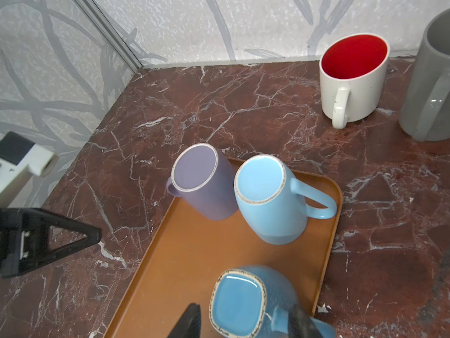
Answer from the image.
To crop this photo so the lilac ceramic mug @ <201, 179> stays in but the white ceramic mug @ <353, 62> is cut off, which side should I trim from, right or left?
right
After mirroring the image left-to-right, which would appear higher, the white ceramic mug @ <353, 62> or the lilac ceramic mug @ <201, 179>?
the white ceramic mug
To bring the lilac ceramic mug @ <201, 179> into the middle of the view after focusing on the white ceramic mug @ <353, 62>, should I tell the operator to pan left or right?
left
